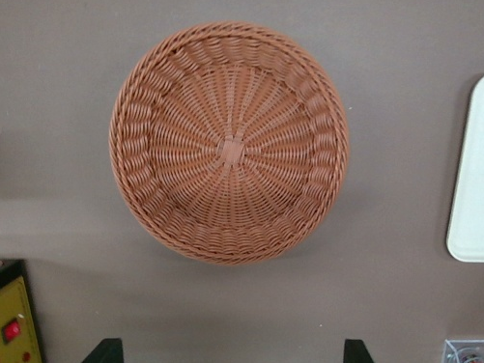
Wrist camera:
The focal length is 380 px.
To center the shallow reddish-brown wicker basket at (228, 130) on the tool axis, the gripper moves 3.3 cm left and 12.0 cm up.
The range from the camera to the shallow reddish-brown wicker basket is 49.5 cm.
